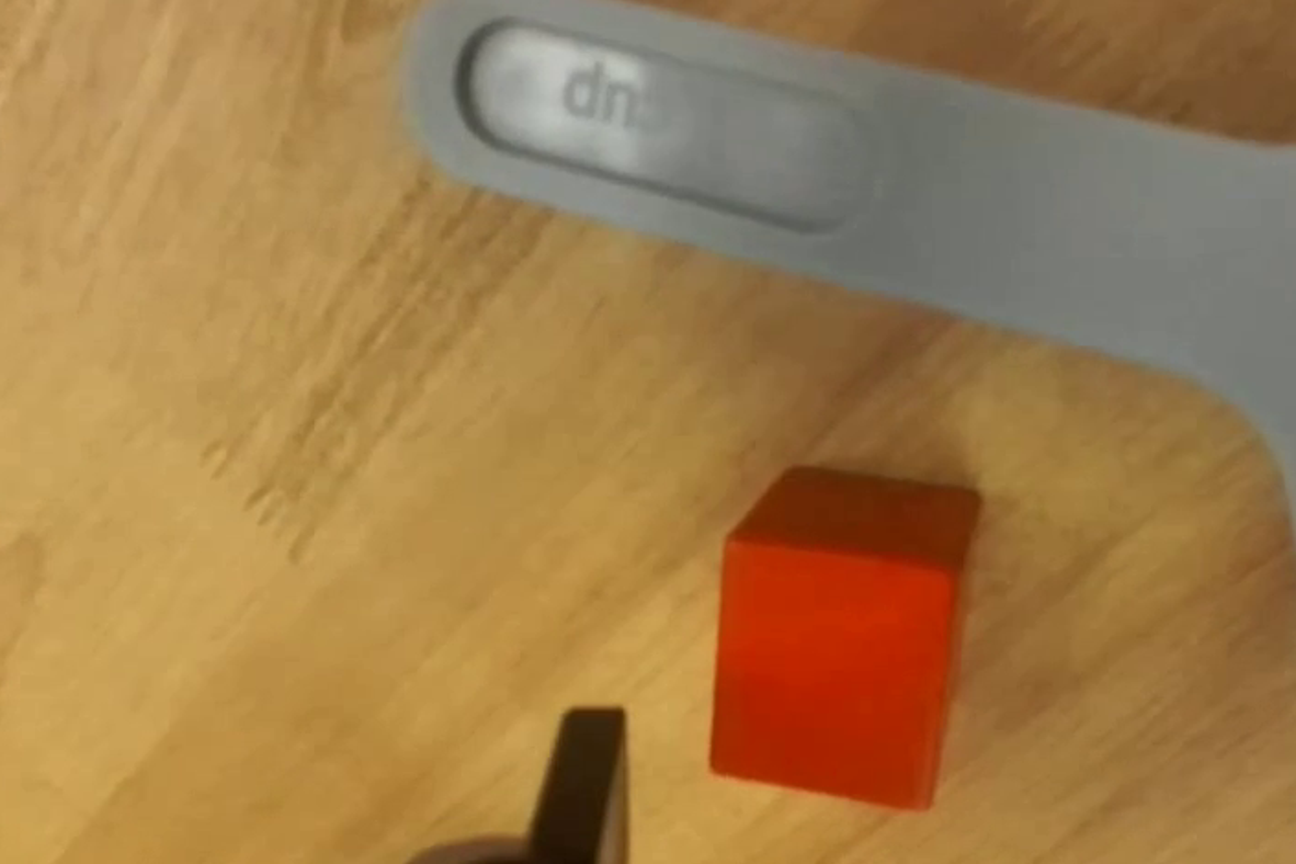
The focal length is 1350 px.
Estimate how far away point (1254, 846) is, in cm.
19.0
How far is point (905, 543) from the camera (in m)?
0.160
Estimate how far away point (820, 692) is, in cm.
16.1
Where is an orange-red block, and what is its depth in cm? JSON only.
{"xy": [852, 543], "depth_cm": 15.9}
